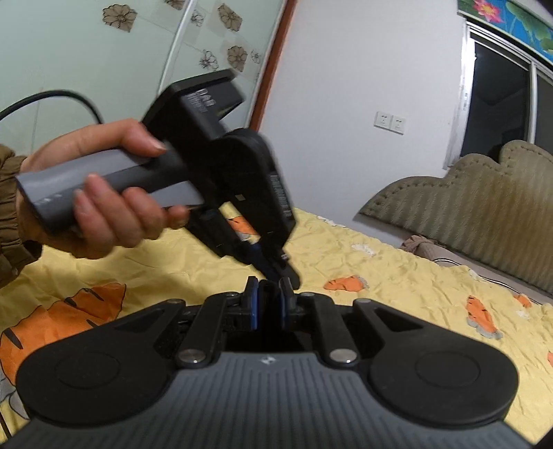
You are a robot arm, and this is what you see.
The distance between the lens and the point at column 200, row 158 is 0.17m.
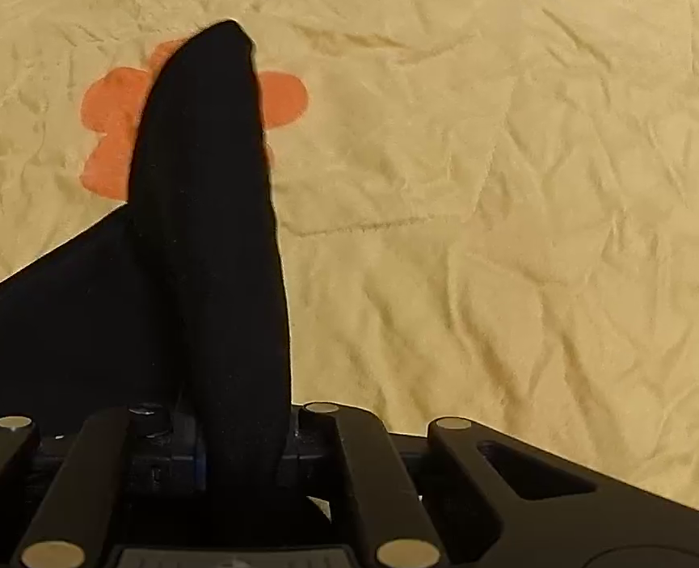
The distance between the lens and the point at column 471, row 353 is 0.20m.
